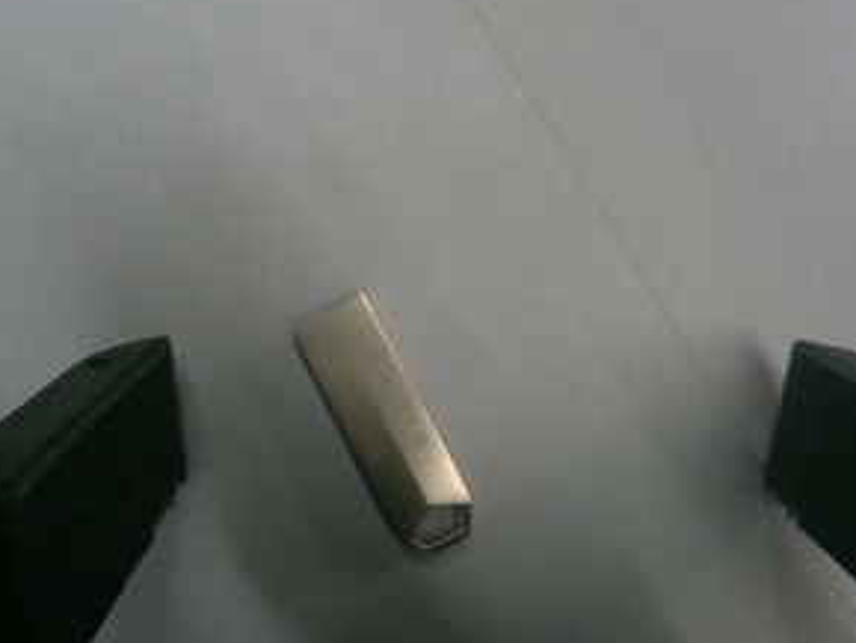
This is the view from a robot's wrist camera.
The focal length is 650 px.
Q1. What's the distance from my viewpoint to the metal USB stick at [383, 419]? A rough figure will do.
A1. 10 cm or so.

